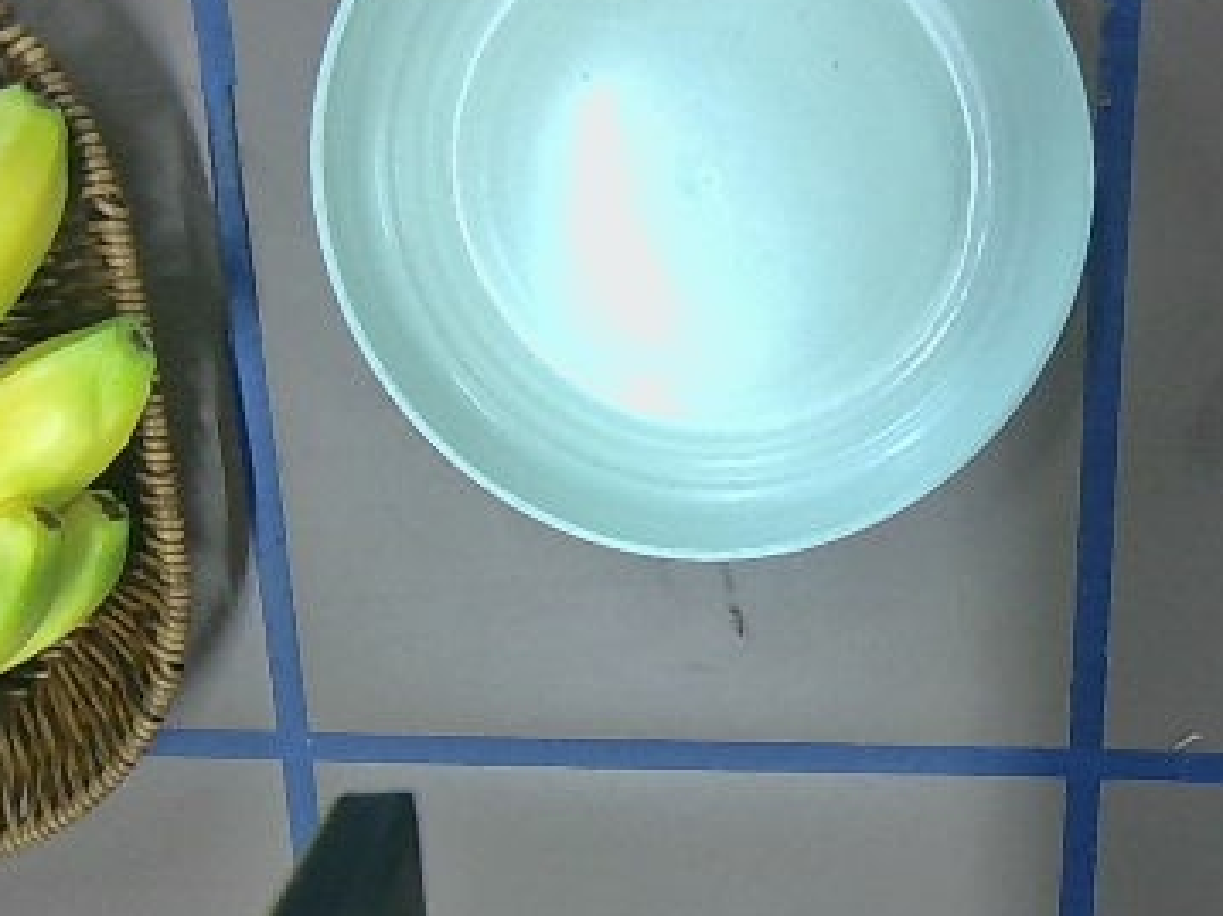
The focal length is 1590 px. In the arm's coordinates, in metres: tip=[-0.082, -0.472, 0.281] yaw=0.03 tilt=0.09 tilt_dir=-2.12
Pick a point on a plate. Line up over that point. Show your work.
Plate: pixel (703, 161)
Going straight down, the gripper lands at: (901, 289)
Error right in the image ~ -0.052 m
Error up in the image ~ 0.035 m
Image right, in the arm's axes = (cos(yaw), sin(yaw)) = (cos(0.03), sin(0.03)) = (1.000, 0.030)
Image up, in the arm's axes = (-sin(yaw), cos(yaw)) = (-0.030, 1.000)
Move = error right * image right + error up * image up = -0.052 * (1.000, 0.030) + 0.035 * (-0.030, 1.000) = (-0.053, 0.033) m
Goal = tip + move = (-0.082, -0.472) + (-0.053, 0.033) = (-0.135, -0.439) m
Length of the move = sqrt((-0.053)**2 + 0.033**2) = 0.062 m
Lined up to begin with (within 0.02 m)? 0.062 >= 0.02, so no
